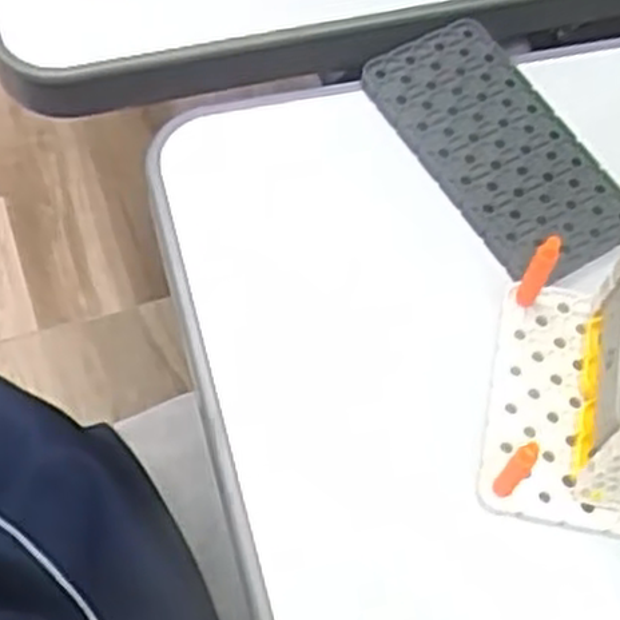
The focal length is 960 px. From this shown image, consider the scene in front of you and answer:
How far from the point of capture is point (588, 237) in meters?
0.31

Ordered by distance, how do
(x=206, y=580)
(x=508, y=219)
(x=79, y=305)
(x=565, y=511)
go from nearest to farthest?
1. (x=565, y=511)
2. (x=508, y=219)
3. (x=206, y=580)
4. (x=79, y=305)

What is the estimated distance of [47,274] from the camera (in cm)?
99.5

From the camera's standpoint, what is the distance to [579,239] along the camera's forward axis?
0.31m

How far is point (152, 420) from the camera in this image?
476mm

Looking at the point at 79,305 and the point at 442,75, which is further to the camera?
the point at 79,305

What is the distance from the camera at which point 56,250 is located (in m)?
1.00

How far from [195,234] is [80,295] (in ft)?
2.20

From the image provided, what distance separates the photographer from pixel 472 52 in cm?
34.0

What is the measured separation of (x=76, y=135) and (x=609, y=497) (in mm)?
891

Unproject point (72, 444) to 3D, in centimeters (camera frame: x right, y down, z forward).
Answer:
(-10.2, 5.8, 41.5)

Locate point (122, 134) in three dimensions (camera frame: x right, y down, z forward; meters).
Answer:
(-0.198, -0.185, 1.048)

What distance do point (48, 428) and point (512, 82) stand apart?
9.35 inches

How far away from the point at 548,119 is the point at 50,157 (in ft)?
2.73

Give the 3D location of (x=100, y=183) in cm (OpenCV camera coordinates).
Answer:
(-23.1, -13.9, 109.2)

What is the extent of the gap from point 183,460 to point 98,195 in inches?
26.86

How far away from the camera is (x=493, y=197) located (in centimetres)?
31.5

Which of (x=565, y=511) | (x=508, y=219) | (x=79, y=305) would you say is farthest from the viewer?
(x=79, y=305)

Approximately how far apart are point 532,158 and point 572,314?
0.06m

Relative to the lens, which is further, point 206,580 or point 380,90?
point 206,580

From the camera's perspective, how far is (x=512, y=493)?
268mm

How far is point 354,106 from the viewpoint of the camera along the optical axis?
33.5 cm

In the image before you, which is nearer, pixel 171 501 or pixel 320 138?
pixel 320 138
